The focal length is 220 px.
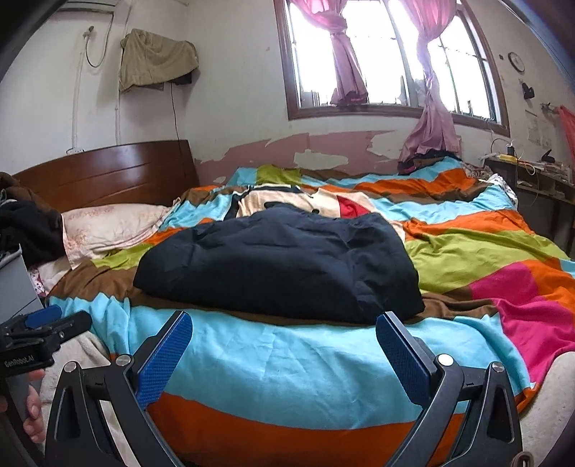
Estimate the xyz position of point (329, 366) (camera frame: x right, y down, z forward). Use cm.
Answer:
(5.0, 12.5, 20.9)

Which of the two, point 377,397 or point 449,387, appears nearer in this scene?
point 449,387

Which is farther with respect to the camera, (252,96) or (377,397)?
(252,96)

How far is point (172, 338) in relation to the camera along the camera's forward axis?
0.286 feet

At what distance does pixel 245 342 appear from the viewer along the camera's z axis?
0.836 feet

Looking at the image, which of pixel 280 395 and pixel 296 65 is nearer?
pixel 280 395

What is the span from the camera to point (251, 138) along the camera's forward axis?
4.948ft

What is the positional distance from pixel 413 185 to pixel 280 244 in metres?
0.960

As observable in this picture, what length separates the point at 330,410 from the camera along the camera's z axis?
0.560ft

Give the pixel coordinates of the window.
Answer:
(388, 54)

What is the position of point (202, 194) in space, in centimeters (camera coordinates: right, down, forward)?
(-42.0, -28.5, 106.7)

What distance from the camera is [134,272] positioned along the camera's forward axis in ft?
1.545

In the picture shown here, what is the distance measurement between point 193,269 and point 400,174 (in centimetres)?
129.1

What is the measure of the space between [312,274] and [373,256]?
0.085 m

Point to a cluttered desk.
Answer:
[536, 180]

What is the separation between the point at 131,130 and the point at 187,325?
1.646 meters

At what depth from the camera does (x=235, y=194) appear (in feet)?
3.123

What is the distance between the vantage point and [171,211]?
0.956 meters

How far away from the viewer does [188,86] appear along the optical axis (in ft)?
4.689
